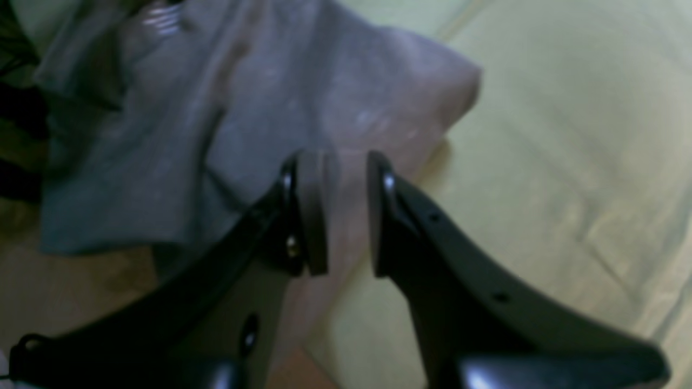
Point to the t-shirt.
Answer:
(178,134)

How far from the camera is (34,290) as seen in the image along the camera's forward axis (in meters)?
0.912

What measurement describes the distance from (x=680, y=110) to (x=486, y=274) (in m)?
0.264

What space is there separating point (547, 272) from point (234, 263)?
0.201 meters

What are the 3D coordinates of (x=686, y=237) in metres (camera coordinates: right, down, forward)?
(0.228, 0.029, 0.195)

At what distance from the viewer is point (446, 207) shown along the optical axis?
7.64 inches

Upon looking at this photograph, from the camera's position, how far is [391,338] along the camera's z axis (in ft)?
0.605

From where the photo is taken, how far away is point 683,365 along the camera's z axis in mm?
185

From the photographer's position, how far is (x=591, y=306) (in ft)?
0.618

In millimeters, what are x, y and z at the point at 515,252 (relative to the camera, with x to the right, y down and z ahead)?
(109, 37, 191)

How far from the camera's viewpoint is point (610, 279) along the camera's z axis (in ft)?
0.625

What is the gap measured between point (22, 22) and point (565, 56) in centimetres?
38.6

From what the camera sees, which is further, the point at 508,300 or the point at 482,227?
the point at 482,227

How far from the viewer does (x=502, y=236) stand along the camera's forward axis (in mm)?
193

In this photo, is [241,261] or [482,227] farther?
[482,227]

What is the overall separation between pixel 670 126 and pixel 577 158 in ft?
0.244

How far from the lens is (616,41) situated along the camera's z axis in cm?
20.9

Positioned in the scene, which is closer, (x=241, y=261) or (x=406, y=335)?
(x=241, y=261)
